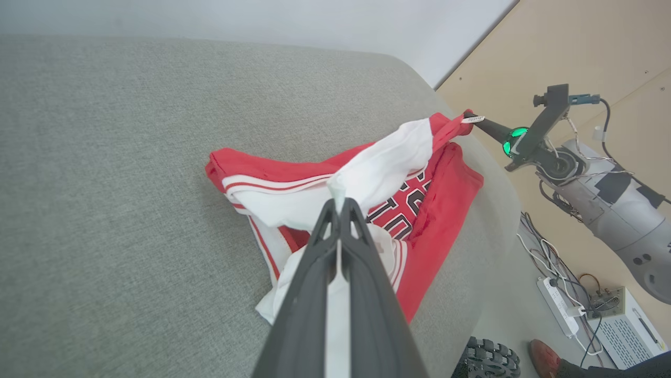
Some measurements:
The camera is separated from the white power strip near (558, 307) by 109.8 centimetres.
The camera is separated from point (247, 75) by 34.6 centimetres.
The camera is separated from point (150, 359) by 14.5 centimetres.
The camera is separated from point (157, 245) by 17.7 centimetres.
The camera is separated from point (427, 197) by 35.9 centimetres.
